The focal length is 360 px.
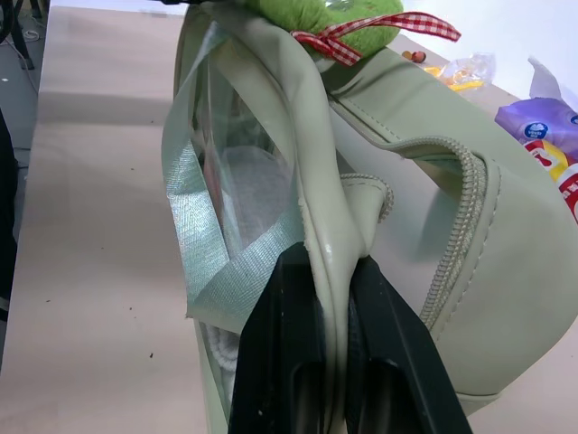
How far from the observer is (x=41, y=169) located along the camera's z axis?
29.8 centimetres

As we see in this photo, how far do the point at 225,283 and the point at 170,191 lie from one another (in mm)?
99

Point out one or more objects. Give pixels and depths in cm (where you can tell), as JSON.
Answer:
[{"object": "red checked ribbon", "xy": [412, 20]}, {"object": "zipper", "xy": [470, 208], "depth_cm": 8.2}]

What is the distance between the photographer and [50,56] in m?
0.460

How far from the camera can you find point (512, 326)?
9.1cm

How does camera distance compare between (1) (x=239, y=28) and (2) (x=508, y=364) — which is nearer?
(2) (x=508, y=364)

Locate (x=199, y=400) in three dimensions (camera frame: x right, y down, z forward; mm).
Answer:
(-45, 97, 188)

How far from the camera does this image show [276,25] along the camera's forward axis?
136 mm

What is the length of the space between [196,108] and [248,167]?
0.042 metres

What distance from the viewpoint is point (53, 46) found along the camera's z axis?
0.483m

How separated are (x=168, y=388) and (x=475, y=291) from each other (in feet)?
0.549

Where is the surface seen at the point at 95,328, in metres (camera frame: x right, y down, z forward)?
(-0.110, 0.065, 0.207)

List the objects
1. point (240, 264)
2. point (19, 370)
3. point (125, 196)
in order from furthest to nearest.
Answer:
point (125, 196), point (19, 370), point (240, 264)

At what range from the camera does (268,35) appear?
0.123 meters

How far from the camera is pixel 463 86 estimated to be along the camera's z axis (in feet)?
1.391

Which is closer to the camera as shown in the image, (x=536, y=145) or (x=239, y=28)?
(x=239, y=28)

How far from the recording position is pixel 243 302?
0.364 feet

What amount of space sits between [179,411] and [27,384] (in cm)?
7.8
